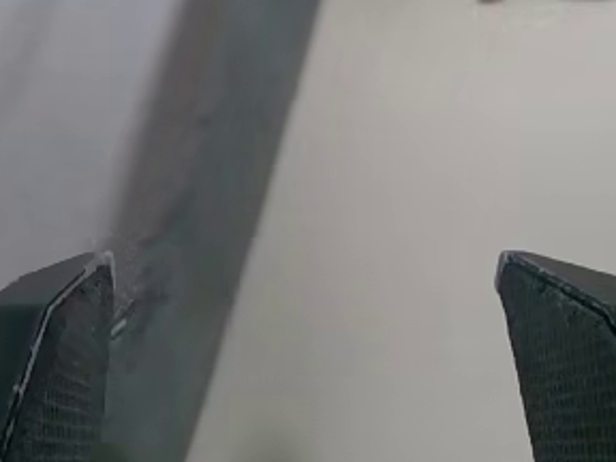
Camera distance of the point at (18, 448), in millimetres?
Roughly 66 mm.
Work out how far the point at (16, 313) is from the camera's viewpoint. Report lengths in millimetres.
Roughly 77 mm.
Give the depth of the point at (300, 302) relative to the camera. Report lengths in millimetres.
Roughly 154 mm.
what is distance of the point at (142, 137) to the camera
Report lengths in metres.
Roughly 0.176 m.
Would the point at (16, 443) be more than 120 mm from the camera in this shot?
No.
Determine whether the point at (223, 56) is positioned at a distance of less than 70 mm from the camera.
No.
